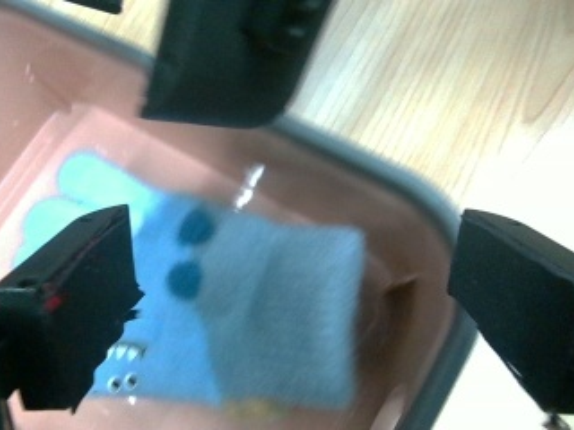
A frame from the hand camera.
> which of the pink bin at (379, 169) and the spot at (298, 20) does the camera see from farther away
the pink bin at (379, 169)
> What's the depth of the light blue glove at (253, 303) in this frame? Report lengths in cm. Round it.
approximately 13 cm
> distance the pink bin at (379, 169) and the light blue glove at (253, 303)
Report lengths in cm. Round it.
approximately 6 cm
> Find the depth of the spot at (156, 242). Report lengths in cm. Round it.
approximately 14 cm
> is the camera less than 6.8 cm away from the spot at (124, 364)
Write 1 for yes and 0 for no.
0
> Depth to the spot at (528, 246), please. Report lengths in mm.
approximately 77 mm
